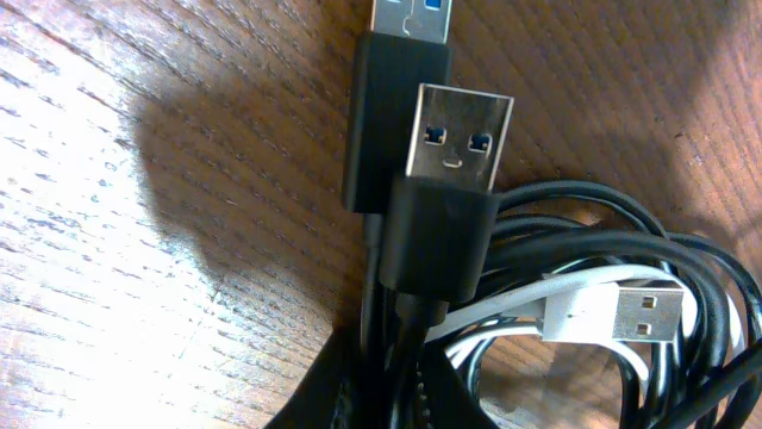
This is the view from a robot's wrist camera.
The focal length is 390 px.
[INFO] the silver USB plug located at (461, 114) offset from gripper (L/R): Right: 1.2 cm
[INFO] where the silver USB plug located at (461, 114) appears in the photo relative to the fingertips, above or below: Above
